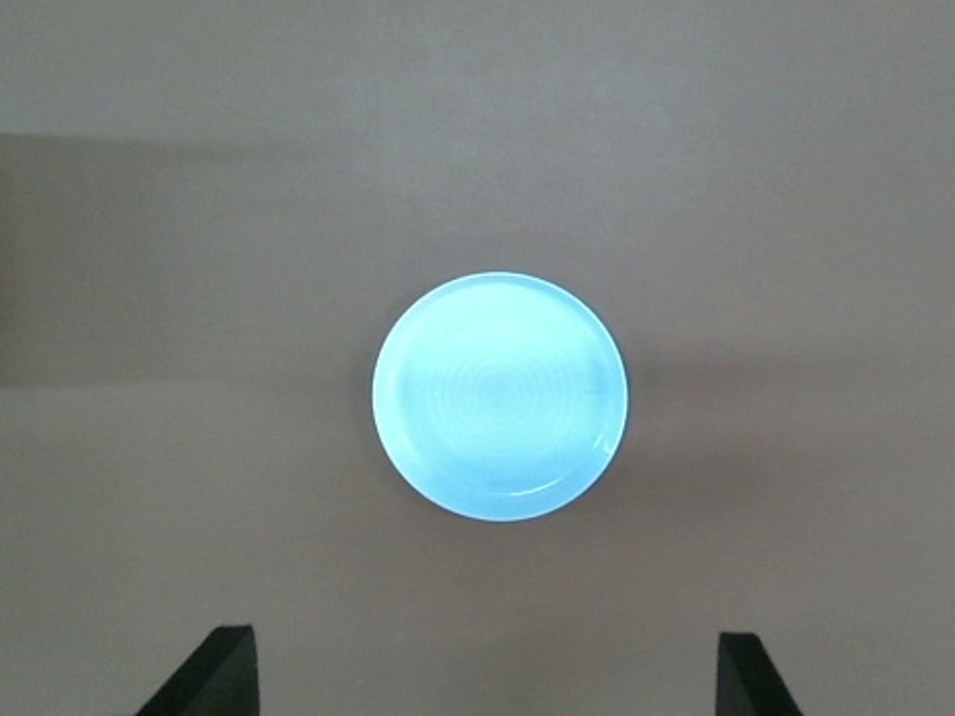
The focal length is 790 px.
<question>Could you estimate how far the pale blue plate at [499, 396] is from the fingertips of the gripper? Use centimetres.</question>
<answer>42.5 cm</answer>
